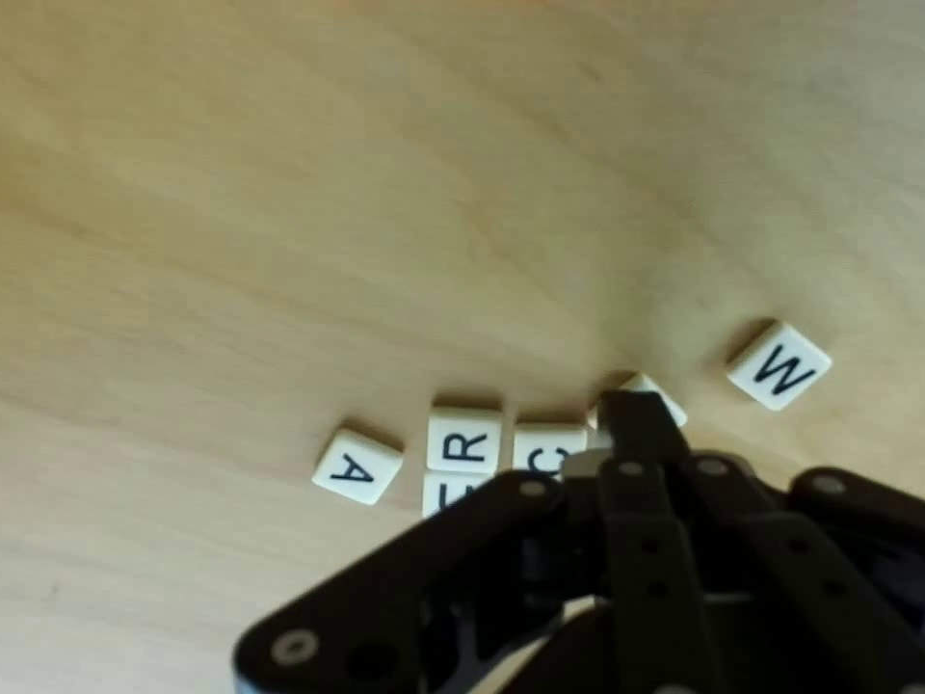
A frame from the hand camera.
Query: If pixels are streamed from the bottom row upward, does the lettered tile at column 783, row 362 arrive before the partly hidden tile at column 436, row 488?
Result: no
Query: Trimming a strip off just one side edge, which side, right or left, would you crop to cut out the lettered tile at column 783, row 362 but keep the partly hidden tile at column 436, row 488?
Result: right
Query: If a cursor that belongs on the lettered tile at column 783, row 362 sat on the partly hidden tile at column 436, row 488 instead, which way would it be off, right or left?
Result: left
